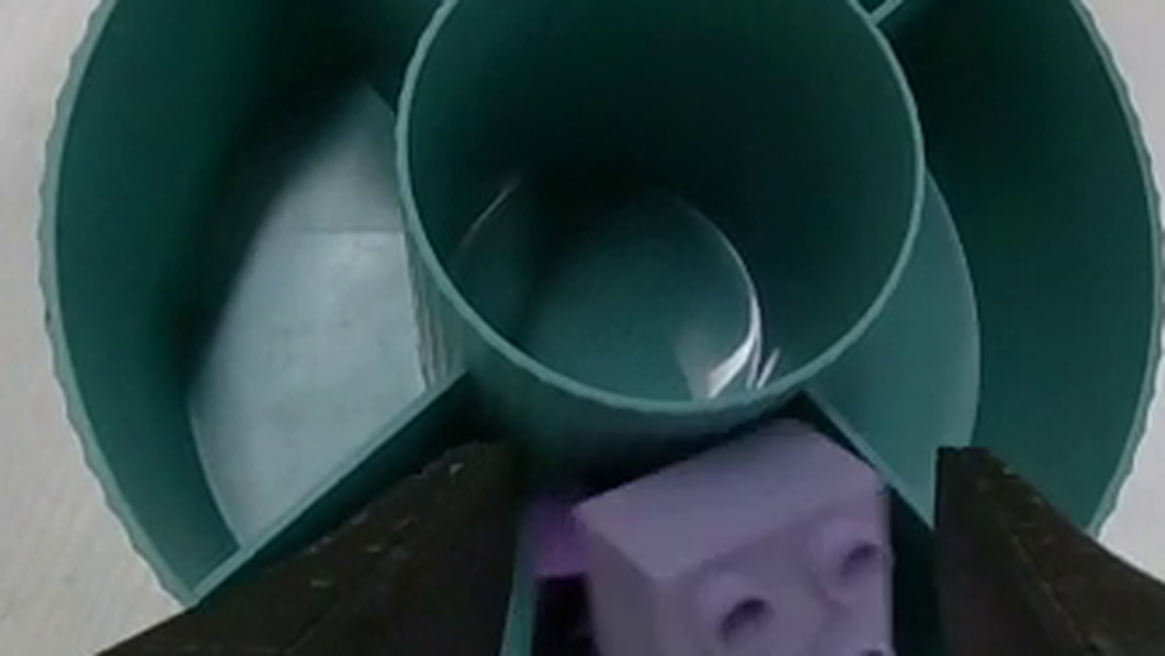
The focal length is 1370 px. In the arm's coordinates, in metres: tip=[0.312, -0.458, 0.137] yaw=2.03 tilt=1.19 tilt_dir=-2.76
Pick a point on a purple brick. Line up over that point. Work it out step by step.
Purple brick: pixel (737, 567)
Going straight down, the gripper lands at: (695, 499)
Error right in the picture ~ 0.005 m
Error up in the picture ~ -0.008 m
Picture right, in the arm's axes = (cos(yaw), sin(yaw)) = (cos(2.03), sin(2.03)) = (-0.443, 0.896)
Picture up, in the arm's axes = (-sin(yaw), cos(yaw)) = (-0.896, -0.443)
Move = error right * picture right + error up * picture up = 0.005 * (-0.443, 0.896) + (-0.008) * (-0.896, -0.443) = (0.005, 0.008) m
New position = tip + move = (0.312, -0.458) + (0.005, 0.008) = (0.317, -0.450) m
Distance to move = sqrt(0.005**2 + 0.008**2) = 0.009 m
Lined up to begin with (within 0.02 m)? 0.009 < 0.02, so yes
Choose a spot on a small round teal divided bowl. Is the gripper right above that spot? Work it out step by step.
Small round teal divided bowl: pixel (294, 305)
Going straight down, the gripper lands at: (695, 499)
Error right in the picture ~ -0.065 m
Error up in the picture ~ 0.052 m
Picture right, in the arm's axes = (cos(yaw), sin(yaw)) = (cos(2.03), sin(2.03)) = (-0.443, 0.896)
Picture up, in the arm's axes = (-sin(yaw), cos(yaw)) = (-0.896, -0.443)
Move = error right * picture right + error up * picture up = -0.065 * (-0.443, 0.896) + 0.052 * (-0.896, -0.443) = (-0.018, -0.081) m
New position = tip + move = (0.312, -0.458) + (-0.018, -0.081) = (0.294, -0.539) m
Distance to move = sqrt((-0.018)**2 + (-0.081)**2) = 0.083 m
Lined up (within 0.02 m)? 0.083 >= 0.02, so no
